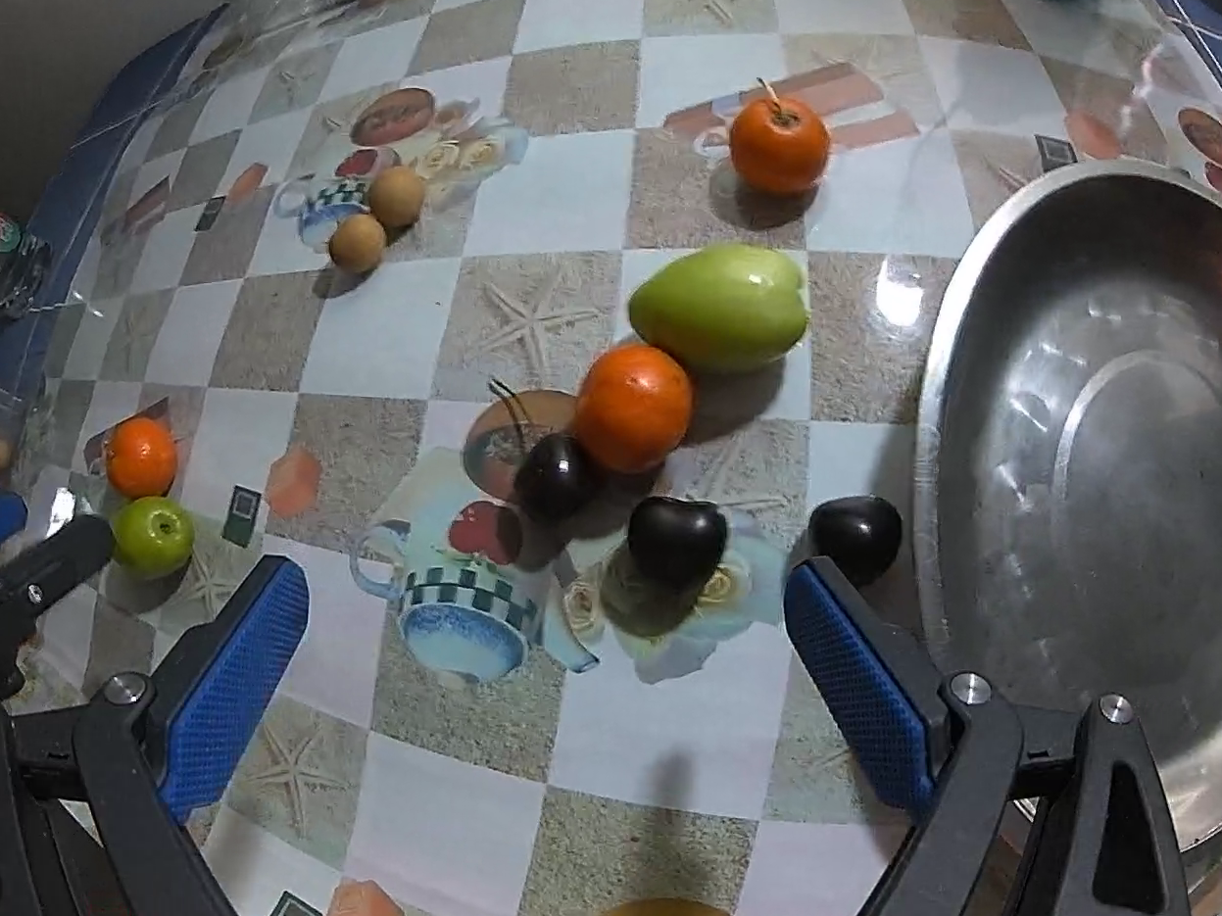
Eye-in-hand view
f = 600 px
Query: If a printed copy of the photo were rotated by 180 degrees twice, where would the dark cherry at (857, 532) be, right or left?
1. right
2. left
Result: 1.
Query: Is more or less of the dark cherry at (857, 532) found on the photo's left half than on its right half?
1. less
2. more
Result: 1.
